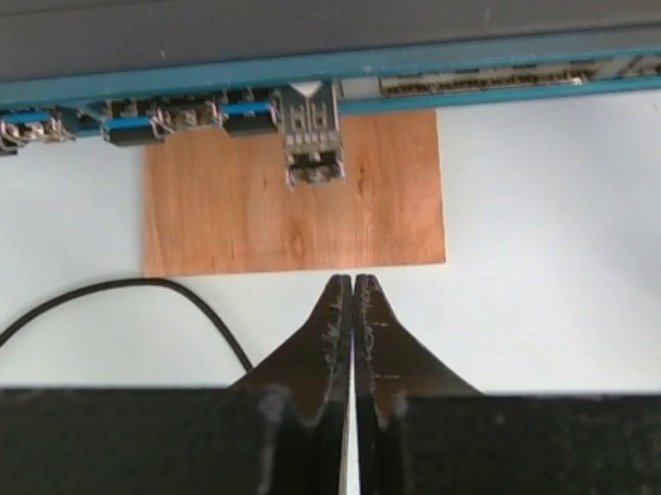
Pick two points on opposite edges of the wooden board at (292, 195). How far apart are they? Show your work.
Physical size ≈ 21.8 cm
Edges: (146, 204), (440, 186)
Size in the image = √((440 - 146)² + (204 - 186)²) = 295 px
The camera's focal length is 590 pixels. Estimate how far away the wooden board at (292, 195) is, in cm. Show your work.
Distance from the camera = focal length × physical size / size in the image = 590 × 21.8 / 295 = 43.6 cm
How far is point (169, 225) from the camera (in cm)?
43.0
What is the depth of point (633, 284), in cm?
43.6
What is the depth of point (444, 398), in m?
0.034
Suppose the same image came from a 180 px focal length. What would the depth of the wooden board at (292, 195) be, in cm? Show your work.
Distance from the camera = focal length × physical size / size in the image = 180 × 21.8 / 295 = 13.3 cm
